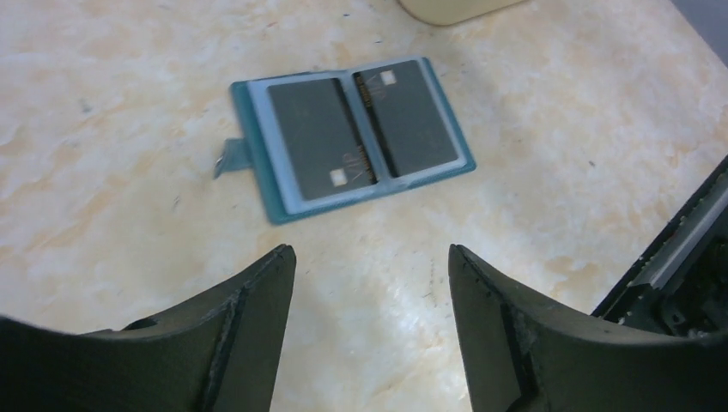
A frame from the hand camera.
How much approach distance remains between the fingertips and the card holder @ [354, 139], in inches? Roughly 4.7 inches.
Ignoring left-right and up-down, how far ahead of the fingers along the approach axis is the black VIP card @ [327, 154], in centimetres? 10.4 centimetres more.
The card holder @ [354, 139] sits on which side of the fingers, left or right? The card holder @ [354, 139]? left.
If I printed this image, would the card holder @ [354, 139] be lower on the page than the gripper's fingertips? No.
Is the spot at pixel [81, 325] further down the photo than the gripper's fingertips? Yes.
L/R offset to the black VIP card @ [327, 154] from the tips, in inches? Looks like 1.1 inches left.
